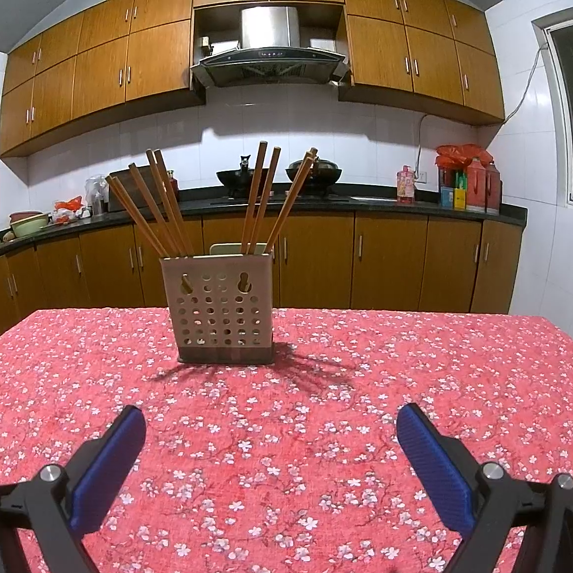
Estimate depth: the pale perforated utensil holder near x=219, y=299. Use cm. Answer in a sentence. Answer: That's 36cm.
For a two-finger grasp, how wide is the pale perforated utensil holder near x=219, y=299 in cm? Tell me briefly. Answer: About 13cm across.
